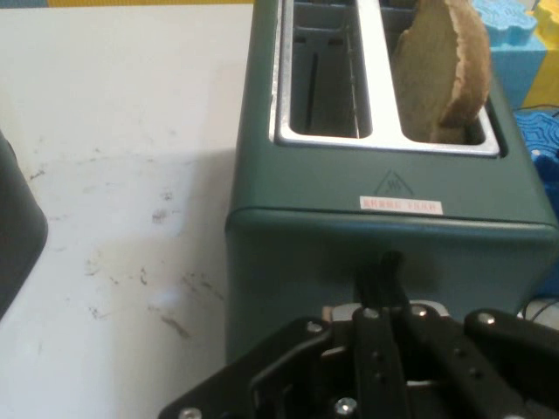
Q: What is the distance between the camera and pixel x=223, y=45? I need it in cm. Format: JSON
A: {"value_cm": 54.3}
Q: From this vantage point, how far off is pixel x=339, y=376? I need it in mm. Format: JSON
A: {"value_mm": 137}
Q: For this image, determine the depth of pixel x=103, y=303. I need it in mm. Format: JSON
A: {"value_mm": 334}
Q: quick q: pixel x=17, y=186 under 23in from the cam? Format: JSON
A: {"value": true}
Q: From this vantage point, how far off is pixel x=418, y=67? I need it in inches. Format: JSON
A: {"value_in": 10.6}
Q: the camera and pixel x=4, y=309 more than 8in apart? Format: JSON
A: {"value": true}
